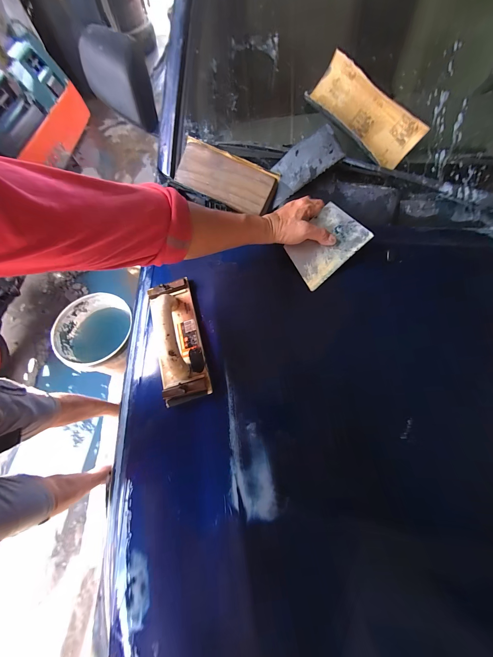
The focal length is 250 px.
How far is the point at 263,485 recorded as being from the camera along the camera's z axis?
1.206ft

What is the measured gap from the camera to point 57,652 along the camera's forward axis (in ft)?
4.18

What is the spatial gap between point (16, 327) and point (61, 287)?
46.3cm

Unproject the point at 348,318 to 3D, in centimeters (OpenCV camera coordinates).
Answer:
(21.7, -2.1, 52.6)

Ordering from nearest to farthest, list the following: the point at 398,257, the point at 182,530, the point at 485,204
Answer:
the point at 398,257
the point at 485,204
the point at 182,530

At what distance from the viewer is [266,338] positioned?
551mm

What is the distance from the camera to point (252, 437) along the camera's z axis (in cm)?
39.3

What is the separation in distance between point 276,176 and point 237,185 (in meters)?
0.09

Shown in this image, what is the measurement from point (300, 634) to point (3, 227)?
0.84m

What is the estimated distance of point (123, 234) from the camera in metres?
0.28

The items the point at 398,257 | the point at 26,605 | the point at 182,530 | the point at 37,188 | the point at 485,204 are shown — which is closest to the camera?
the point at 37,188

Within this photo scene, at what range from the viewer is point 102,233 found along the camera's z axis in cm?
26.0

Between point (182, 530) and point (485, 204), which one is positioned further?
point (182, 530)

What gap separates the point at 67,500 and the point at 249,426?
2.480ft

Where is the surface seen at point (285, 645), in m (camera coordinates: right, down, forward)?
(0.078, 0.635, 0.496)

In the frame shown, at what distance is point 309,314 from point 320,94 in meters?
0.48

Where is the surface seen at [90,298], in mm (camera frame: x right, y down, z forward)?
(-671, -128, 1069)

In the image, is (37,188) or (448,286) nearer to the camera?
(37,188)

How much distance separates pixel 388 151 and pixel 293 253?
0.34m

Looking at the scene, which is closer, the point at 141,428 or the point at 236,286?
the point at 236,286

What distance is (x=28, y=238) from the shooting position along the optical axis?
0.688 ft

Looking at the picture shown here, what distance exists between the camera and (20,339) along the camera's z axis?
1997 mm

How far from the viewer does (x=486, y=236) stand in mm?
498
